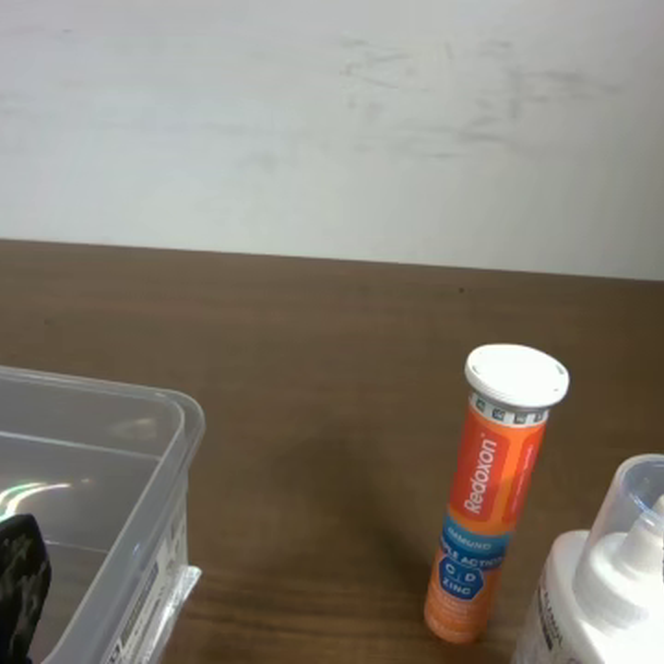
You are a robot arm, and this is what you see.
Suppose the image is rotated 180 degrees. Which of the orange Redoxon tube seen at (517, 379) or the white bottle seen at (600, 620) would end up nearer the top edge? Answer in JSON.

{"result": "the white bottle"}

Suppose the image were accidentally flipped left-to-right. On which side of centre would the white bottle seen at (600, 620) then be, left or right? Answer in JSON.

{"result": "left"}

